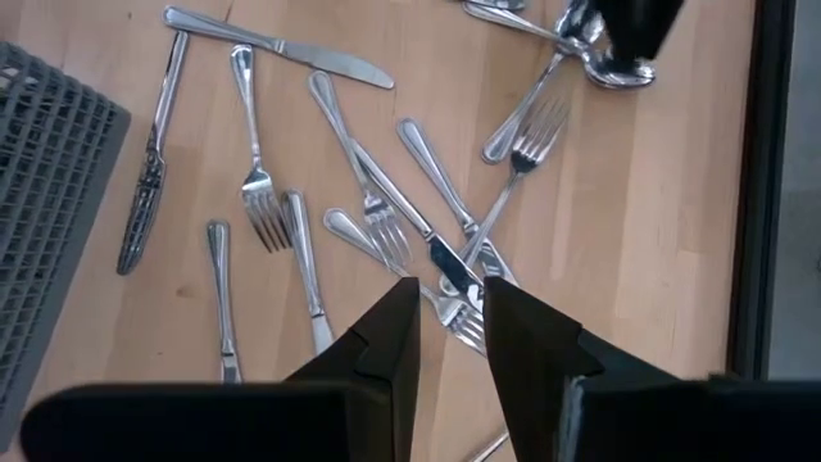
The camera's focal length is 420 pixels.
Query: What is the forward (approach-axis) distance from the jaw tips to the knife at 452,266?
Result: Approx. 9.1 in.
Query: How far to the side of the end effector does the knife at 452,266 lie?
Result: 1.0 in to the right.
